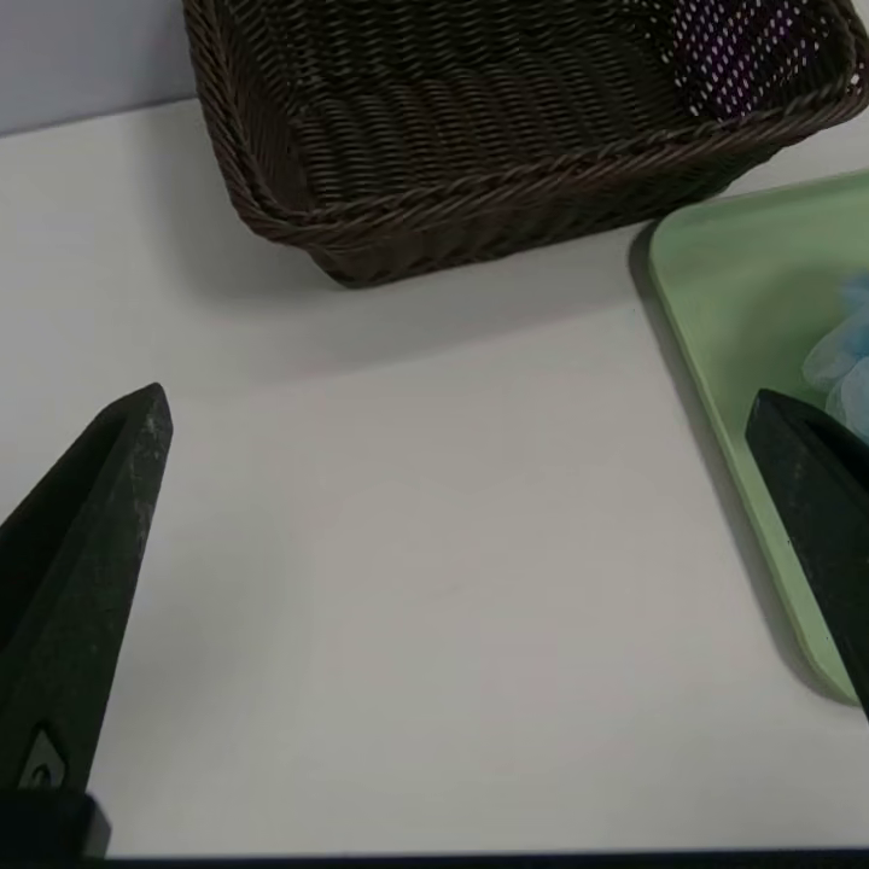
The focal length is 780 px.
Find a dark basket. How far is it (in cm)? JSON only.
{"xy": [448, 130], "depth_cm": 46.3}
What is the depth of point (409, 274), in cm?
42.2
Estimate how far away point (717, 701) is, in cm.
33.6
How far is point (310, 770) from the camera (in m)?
0.34
